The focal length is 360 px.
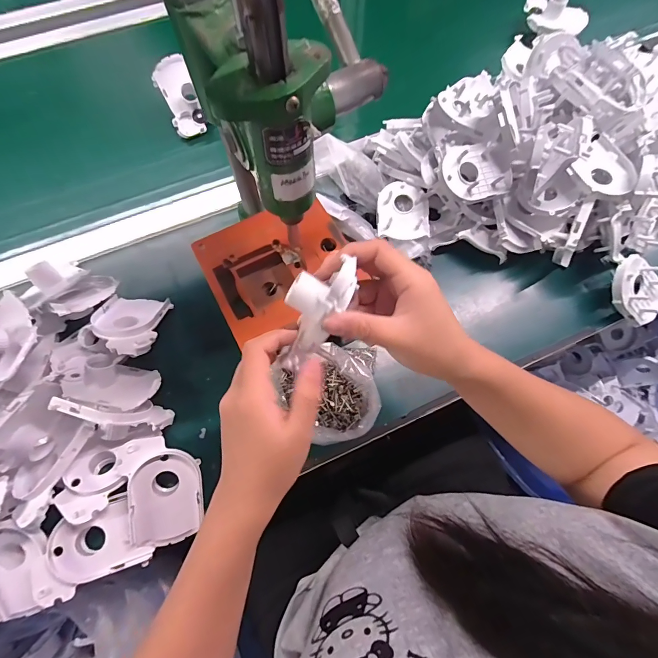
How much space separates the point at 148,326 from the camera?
1.252 feet

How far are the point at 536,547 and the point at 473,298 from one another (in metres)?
0.28

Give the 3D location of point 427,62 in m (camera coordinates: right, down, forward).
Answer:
(0.237, -0.641, 0.862)

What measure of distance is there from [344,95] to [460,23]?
2.505 ft

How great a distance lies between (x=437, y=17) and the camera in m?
0.79

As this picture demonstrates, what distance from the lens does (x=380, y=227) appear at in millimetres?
446

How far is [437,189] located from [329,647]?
0.44m

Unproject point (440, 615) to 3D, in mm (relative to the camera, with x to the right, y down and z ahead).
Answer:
(78, 201, 251)

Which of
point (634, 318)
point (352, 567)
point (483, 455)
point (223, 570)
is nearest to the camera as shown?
point (223, 570)

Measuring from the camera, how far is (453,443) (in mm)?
531

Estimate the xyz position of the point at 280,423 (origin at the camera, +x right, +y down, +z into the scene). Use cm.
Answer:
(-3.2, 6.2, 23.6)

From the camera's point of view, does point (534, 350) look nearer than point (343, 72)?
No

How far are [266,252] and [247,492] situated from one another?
0.25m

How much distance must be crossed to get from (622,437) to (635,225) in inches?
10.20

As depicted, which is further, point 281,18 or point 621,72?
point 621,72

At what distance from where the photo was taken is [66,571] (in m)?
0.32

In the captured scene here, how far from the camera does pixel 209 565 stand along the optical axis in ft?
0.79

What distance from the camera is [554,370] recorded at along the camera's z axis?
0.64 metres

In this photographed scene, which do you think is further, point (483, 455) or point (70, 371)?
point (483, 455)

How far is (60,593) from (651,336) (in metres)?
0.94

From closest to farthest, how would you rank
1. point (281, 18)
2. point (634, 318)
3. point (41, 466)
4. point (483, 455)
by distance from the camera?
point (281, 18), point (41, 466), point (634, 318), point (483, 455)

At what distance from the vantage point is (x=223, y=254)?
389 millimetres

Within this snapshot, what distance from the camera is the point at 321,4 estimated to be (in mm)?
247
